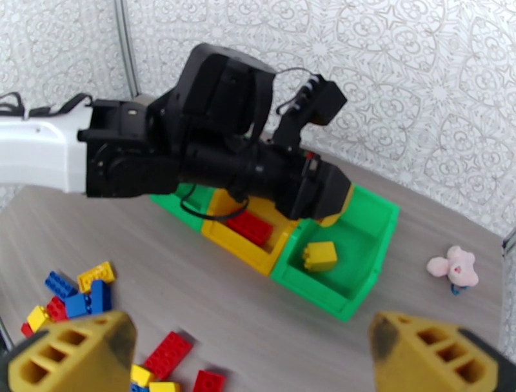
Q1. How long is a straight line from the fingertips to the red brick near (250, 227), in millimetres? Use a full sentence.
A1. From the end effector fingertips to the red brick near (250, 227) it is 315 mm.

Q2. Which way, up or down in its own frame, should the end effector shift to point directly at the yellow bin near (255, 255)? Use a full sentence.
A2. In gripper coordinates, pointing straight at the yellow bin near (255, 255) requires the gripper to move down.

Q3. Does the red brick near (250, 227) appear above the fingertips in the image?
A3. Yes.

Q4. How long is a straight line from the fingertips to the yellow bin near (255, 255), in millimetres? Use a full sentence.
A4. From the end effector fingertips to the yellow bin near (255, 255) it is 267 mm.

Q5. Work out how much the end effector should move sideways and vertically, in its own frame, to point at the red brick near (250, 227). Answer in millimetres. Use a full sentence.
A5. To line the gripper up with the red brick near (250, 227) in its own frame, it should move 9 mm to the left and 138 mm down.

